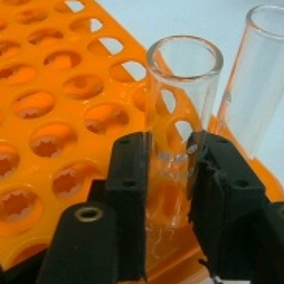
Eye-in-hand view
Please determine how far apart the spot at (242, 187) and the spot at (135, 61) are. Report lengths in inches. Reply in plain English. That's roughly 4.0 in.
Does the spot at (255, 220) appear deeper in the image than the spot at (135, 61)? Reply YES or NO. NO.
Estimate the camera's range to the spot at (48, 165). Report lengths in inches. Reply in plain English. Estimated at 4.7 in.
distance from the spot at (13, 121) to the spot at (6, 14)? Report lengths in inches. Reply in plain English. Roughly 3.3 in in a straight line.
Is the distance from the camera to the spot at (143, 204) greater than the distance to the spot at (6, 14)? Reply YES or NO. NO.
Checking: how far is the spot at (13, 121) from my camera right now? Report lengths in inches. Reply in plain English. 5.2 in.
